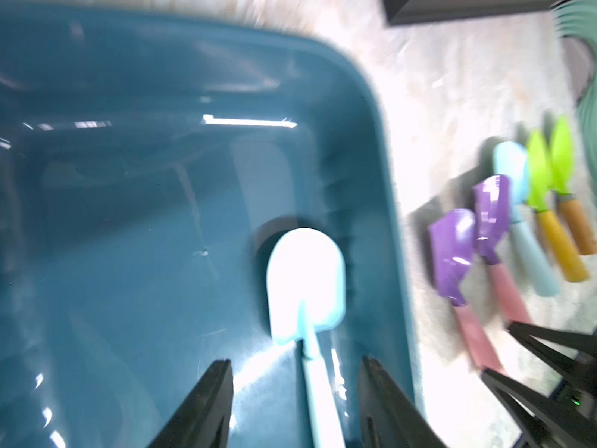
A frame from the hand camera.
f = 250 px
What's the sideways correction so the jaws line up with the purple shovel at (453,229), in centimeters?
right 17.4
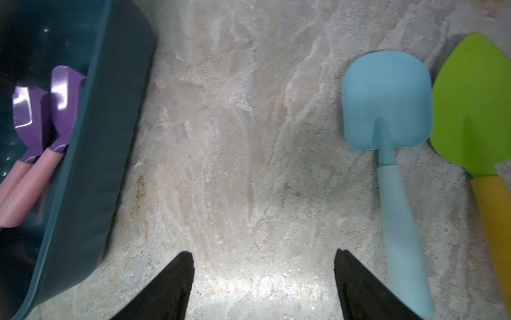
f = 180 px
What's the sideways correction so the jaws line up with the light blue shovel at (387,80), in centimeters?
right 12.0
